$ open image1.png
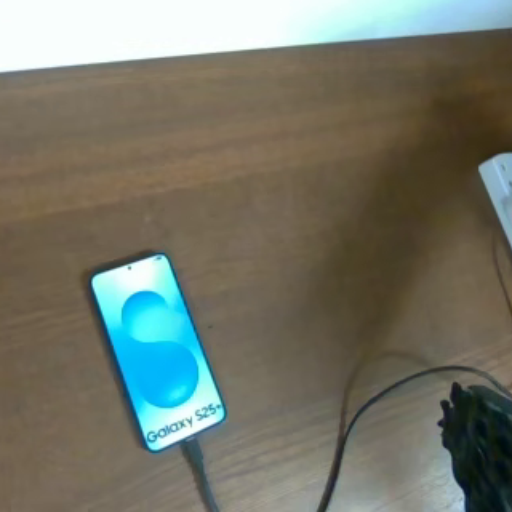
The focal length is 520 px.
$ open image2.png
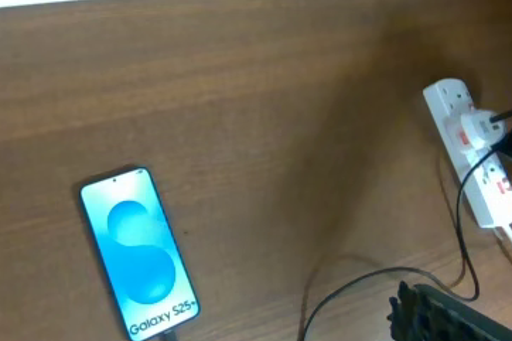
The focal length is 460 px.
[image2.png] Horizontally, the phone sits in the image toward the left.
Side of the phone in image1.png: left.
